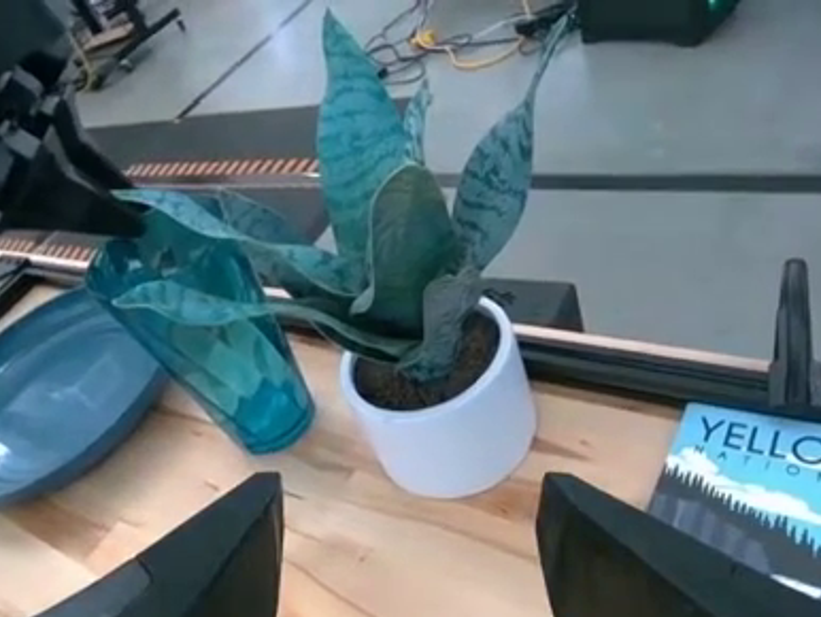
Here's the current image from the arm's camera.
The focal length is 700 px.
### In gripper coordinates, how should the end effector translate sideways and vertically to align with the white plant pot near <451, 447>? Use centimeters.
The alignment correction needed for the white plant pot near <451, 447> in gripper coordinates is 4.4 centimeters right and 10.1 centimeters down.

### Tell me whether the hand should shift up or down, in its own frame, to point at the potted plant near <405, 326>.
For pointing at the potted plant near <405, 326>, the required vertical shift in gripper coordinates is down.

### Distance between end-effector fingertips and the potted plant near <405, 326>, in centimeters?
22.0 centimeters away.

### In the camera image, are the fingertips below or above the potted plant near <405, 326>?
The fingertips appear below the potted plant near <405, 326> in the camera image.

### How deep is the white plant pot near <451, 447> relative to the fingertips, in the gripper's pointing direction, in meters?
Around 0.238 meters forward.

